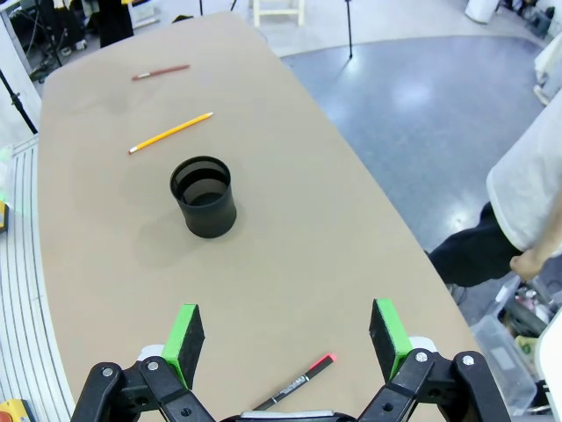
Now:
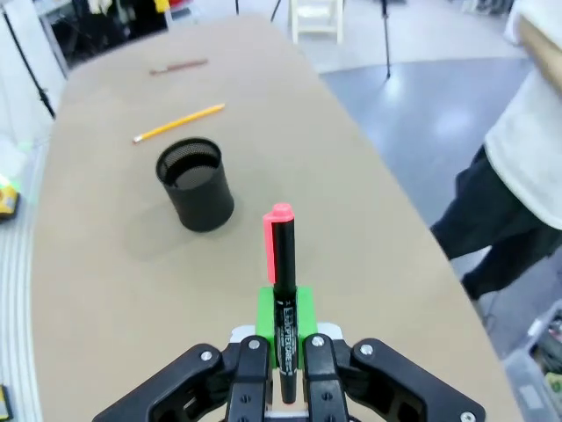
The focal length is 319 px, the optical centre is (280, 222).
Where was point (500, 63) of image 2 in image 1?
[461, 41]
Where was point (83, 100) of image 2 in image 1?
[67, 109]
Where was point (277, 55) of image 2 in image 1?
[256, 58]
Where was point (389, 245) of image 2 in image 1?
[372, 239]
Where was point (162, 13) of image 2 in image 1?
[126, 4]
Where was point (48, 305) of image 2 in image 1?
[71, 320]
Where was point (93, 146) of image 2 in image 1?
[87, 158]
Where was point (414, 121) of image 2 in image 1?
[376, 102]
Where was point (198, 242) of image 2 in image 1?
[207, 247]
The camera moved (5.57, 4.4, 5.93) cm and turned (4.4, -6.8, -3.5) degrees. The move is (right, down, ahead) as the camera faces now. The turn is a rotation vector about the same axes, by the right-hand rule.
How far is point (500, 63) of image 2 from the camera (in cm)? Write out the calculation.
Match in image 1: (461, 41)
Lens distortion: too large to triangulate
Estimated depth: about 248.1 cm
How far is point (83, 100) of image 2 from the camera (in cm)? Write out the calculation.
Match in image 1: (67, 109)
Lens distortion: too large to triangulate
Estimated depth: about 62.6 cm
